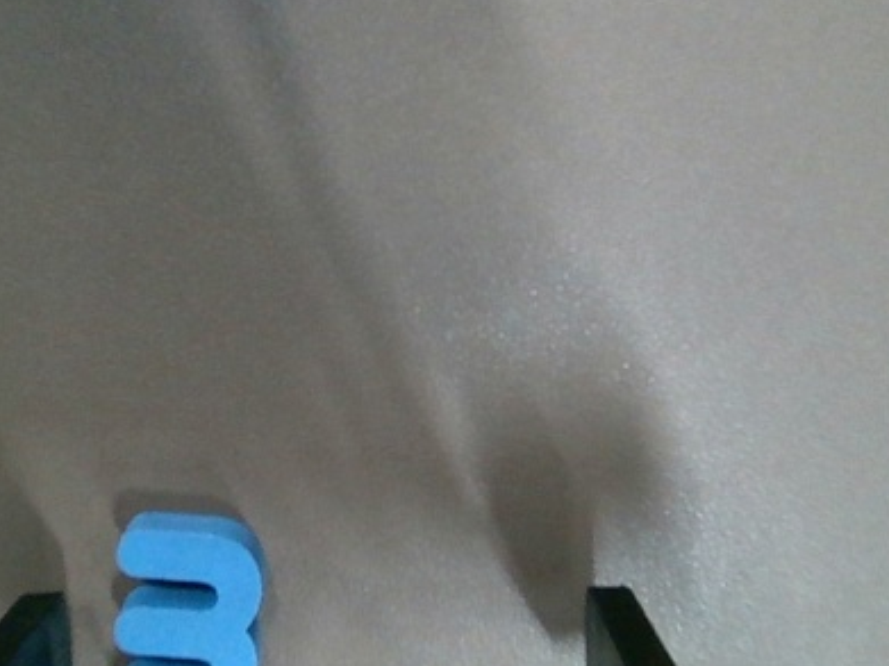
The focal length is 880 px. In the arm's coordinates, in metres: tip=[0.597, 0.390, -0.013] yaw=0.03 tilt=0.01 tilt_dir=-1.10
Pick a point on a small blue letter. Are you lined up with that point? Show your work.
Small blue letter: at (187, 623)
Going straight down, the gripper lands at: (328, 601)
Gap right in the image ≈ -0.023 m
Gap up in the image ≈ 0.006 m (as if seen from straight overhead; perspective puts the point's pixel below the landing spot)
Image right, in the arm's axes = (cos(yaw), sin(yaw)) = (cos(0.03), sin(0.03)) = (1.000, 0.030)
Image up, in the arm's axes = (-sin(yaw), cos(yaw)) = (-0.030, 1.000)
Move = gap right · image right + gap up · image up = -0.023 · (1.000, 0.030) + 0.006 · (-0.030, 1.000) = (-0.023, 0.005) m
Target = tip + move = (0.597, 0.390) + (-0.023, 0.005) = (0.574, 0.395) m
Distance to move = √((-0.023)² + 0.005²) = 0.024 m
Lined up (within 0.02 m)? 0.024 ≥ 0.02, so no
